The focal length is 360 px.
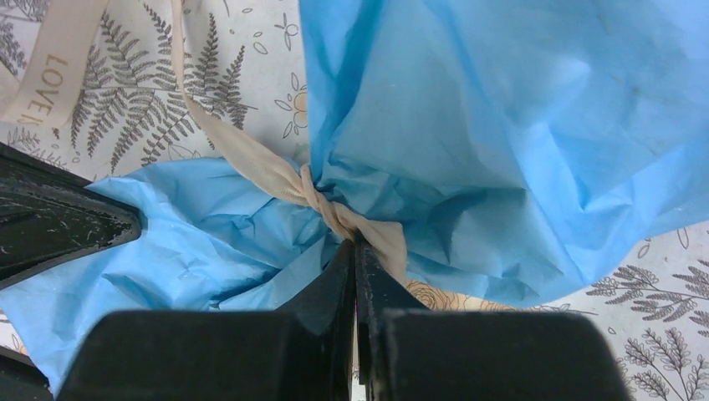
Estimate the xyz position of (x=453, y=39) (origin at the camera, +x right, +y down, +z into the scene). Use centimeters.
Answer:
(3.3, -5.6, 12.2)

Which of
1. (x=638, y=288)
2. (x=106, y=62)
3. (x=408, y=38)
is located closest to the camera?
(x=408, y=38)

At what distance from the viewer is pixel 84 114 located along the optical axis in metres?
0.22

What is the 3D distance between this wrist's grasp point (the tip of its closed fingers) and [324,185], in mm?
30

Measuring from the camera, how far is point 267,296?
0.477 ft

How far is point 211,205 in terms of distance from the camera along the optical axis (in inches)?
6.01

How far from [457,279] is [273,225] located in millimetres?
78

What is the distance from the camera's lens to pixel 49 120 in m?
0.22

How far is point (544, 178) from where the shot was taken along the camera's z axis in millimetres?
137

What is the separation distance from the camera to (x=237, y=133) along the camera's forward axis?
15.4cm

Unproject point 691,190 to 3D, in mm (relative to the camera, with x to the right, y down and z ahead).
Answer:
(150, -6, 161)

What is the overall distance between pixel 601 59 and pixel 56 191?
0.22 m

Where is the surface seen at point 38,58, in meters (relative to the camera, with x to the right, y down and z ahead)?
(-0.199, -0.091, 0.222)

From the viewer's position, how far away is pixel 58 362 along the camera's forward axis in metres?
0.14

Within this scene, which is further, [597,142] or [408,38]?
[597,142]

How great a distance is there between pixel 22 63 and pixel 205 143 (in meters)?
0.13

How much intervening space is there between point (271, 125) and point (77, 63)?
0.13 m

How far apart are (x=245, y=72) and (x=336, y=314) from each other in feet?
0.57

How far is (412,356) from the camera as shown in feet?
0.10

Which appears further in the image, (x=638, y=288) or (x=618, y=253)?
(x=638, y=288)

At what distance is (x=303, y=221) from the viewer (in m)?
0.15

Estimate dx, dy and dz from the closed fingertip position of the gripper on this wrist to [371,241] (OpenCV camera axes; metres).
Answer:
(0.006, -0.005, -0.014)

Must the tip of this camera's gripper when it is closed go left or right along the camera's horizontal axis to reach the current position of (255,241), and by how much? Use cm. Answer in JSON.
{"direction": "left", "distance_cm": 4.2}

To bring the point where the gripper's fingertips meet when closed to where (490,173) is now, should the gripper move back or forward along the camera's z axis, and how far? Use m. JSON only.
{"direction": "back", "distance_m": 0.028}

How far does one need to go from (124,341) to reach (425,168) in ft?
0.35

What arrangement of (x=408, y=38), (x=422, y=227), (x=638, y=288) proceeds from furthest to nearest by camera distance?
1. (x=638, y=288)
2. (x=422, y=227)
3. (x=408, y=38)

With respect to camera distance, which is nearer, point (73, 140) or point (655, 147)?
point (655, 147)
